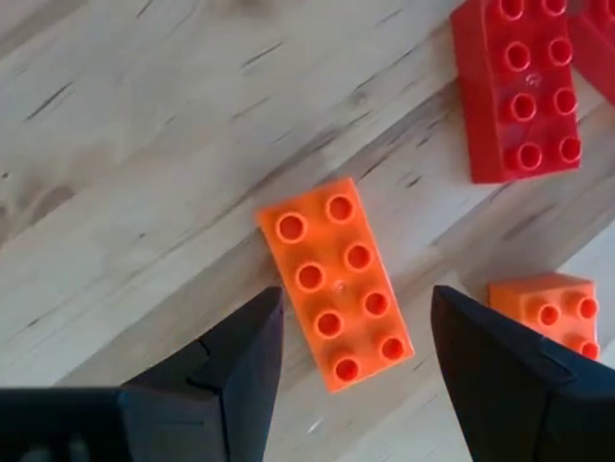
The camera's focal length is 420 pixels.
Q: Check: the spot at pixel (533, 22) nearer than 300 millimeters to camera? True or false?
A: true
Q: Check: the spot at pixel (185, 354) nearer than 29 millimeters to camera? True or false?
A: false
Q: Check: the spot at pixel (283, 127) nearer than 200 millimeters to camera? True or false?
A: true
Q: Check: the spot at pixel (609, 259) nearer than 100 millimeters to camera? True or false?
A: false
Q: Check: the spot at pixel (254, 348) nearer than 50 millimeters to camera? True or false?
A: false
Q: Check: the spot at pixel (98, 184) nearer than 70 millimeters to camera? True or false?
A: false
